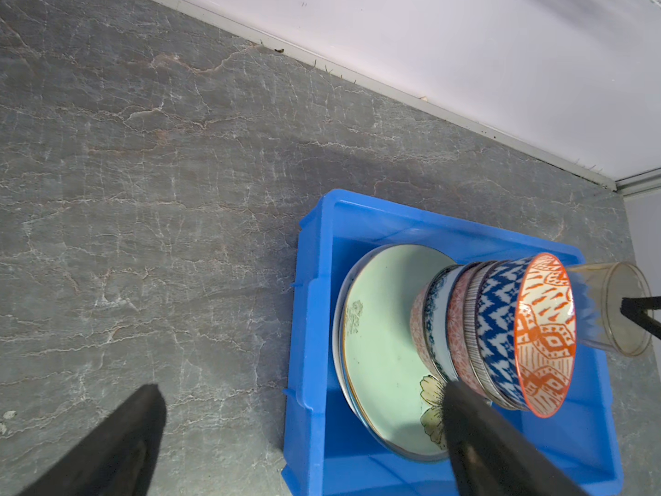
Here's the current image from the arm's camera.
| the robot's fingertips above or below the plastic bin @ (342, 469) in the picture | above |
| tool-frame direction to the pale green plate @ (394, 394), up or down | down |
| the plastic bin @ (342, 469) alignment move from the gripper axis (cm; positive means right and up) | (4.5, -23.6) |
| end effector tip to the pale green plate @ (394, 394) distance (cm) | 26.8 |
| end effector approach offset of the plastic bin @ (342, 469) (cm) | 10.5 |
